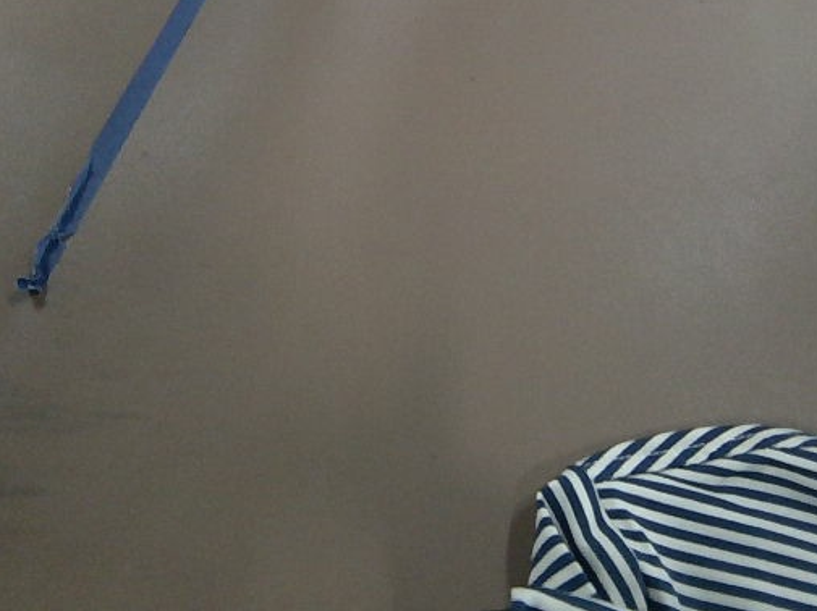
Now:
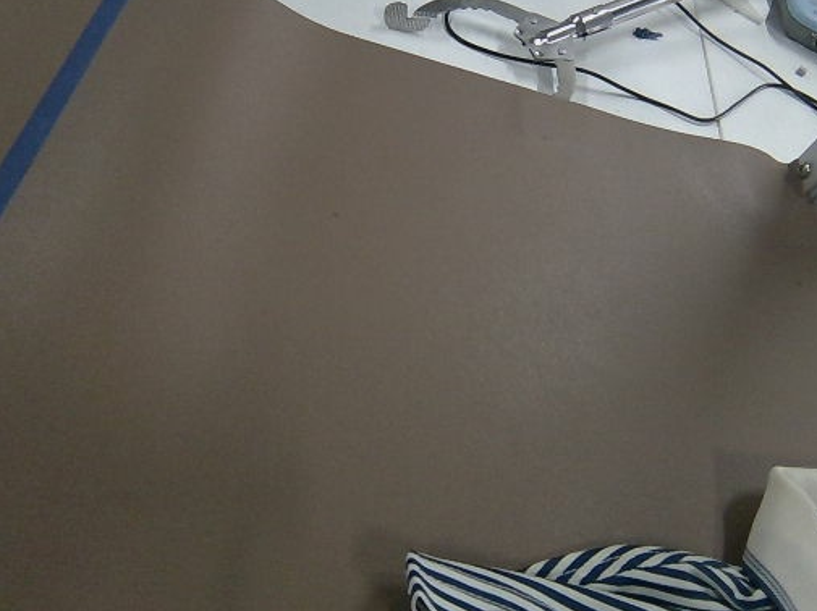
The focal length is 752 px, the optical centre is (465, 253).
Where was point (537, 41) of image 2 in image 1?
out of view
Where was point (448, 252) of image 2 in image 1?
[590, 120]
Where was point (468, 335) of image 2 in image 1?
[605, 203]
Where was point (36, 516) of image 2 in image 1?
[192, 341]
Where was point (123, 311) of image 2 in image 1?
[270, 164]
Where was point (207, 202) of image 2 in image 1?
[349, 65]
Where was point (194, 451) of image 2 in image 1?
[332, 296]
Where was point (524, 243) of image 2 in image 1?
[673, 112]
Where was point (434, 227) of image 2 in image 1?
[576, 93]
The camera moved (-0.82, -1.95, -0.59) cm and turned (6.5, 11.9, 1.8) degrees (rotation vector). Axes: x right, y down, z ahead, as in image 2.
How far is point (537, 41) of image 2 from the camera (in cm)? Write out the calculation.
Match in image 1: out of view, so can't triangulate
Depth ≈ 57.6 cm
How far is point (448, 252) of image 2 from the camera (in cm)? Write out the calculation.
Match in image 1: (590, 120)
Lens distortion: small
Corrected for the turn = (590, 120) rotated by (-6.5, -11.9, -1.8) degrees = (429, 207)
Parallax in y = 207 - 252 = -45 px
Pixels from centre = 207 - 253 = -46 px
Depth = (focal length * move down - pixels from centre * move ahead) / parallax = (752 * (-1.95) - (-46) * (-0.59)) / (-45) = (-1466.4 - 27.14) / (-45) = -1493.54 / (-45) = 33.2 cm
